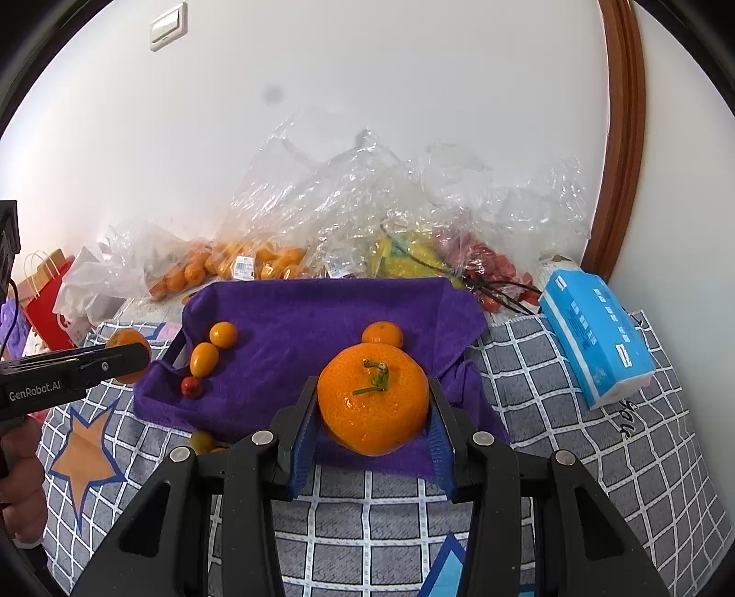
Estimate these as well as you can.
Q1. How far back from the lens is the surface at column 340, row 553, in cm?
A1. About 15.1 centimetres from the camera.

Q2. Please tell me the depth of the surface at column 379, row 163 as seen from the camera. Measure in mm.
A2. Its depth is about 372 millimetres.

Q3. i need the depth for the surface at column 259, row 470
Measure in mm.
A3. The surface at column 259, row 470 sits about 62 millimetres away.

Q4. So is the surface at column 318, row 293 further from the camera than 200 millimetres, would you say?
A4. Yes.

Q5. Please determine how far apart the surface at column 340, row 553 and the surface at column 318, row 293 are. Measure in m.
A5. Around 0.288 metres, point to point.

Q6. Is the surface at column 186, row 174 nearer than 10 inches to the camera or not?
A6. No.

